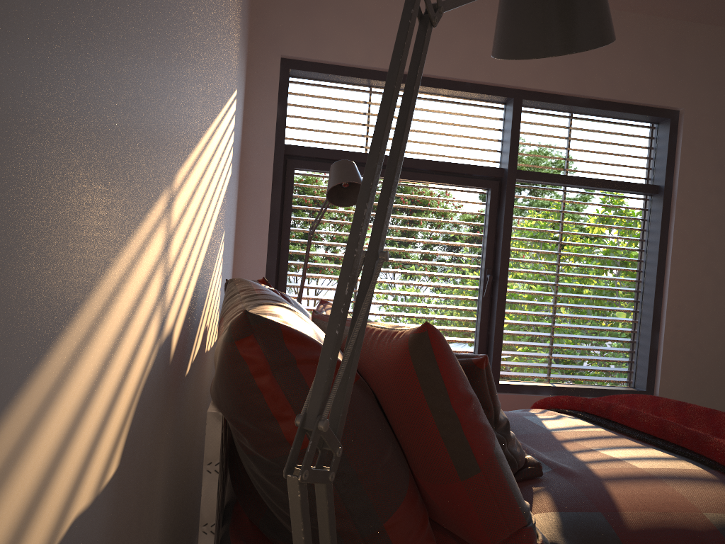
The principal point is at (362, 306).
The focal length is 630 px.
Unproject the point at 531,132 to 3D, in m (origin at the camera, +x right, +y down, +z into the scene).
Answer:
(1.11, -1.15, 4.14)

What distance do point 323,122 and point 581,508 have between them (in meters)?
2.98

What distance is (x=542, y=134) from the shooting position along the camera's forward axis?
4150 mm

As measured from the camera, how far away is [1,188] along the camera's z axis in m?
0.39

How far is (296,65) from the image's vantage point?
3.75 m

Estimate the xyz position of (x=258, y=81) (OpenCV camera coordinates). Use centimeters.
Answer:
(-61, -132, 367)

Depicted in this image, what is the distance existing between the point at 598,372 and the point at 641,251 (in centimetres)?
89

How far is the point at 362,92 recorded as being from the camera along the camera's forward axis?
3.95 m

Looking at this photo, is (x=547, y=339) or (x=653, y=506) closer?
(x=653, y=506)

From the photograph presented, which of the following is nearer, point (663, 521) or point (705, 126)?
point (663, 521)

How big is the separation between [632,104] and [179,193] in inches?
149

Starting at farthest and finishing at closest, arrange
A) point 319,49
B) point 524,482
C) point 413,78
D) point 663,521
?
point 319,49
point 524,482
point 663,521
point 413,78

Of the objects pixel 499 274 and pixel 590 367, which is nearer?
pixel 499 274

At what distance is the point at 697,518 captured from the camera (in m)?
1.57

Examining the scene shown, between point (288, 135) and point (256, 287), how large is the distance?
8.14ft

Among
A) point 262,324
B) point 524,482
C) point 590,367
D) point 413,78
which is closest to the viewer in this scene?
point 413,78

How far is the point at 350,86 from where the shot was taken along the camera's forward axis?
3933 mm

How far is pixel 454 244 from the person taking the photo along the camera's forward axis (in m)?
4.09

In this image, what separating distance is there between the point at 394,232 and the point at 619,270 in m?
1.59

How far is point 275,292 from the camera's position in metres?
1.77

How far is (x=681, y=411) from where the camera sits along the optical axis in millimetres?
2583

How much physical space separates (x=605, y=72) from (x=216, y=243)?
3029 millimetres

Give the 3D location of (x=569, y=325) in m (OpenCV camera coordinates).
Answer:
(1.40, 0.13, 4.24)
